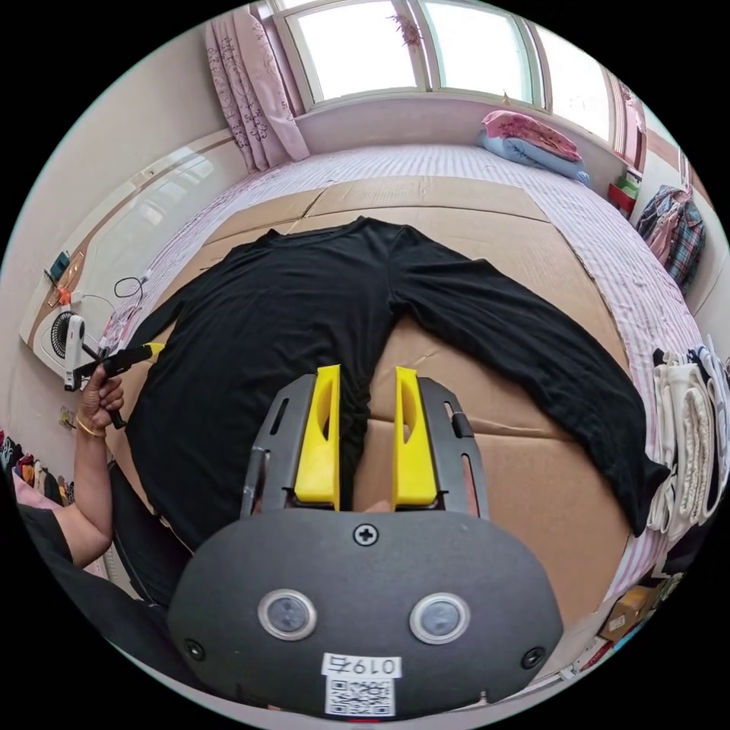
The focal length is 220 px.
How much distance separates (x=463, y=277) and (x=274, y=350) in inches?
16.38

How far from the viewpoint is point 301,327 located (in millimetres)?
423

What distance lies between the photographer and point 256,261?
61.6 cm

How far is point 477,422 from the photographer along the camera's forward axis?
28.4 cm

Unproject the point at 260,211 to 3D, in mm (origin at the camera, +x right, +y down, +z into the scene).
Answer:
(-582, -905, 936)

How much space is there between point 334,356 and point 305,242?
1.538ft

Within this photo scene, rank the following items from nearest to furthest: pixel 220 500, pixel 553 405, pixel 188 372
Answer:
pixel 553 405, pixel 220 500, pixel 188 372

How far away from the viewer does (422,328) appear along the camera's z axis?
1.218 feet

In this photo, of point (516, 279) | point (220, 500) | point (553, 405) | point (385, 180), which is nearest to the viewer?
point (553, 405)

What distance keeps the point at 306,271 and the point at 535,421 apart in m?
0.588

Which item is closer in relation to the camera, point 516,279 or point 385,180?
point 516,279

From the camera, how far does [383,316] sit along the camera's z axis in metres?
0.379

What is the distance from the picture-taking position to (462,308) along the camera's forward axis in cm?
36.4

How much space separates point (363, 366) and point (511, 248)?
0.510 meters

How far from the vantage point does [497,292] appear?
365mm

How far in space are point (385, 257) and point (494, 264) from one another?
26.1 cm

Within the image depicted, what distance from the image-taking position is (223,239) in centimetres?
86.0

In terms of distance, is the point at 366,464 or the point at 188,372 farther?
the point at 188,372

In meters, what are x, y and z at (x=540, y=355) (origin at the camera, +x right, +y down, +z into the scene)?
(0.299, -0.026, 0.291)

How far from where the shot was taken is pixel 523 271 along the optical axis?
0.389m

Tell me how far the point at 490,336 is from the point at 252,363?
0.451m

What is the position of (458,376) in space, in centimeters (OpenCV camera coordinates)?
(15.1, 0.7, 32.1)
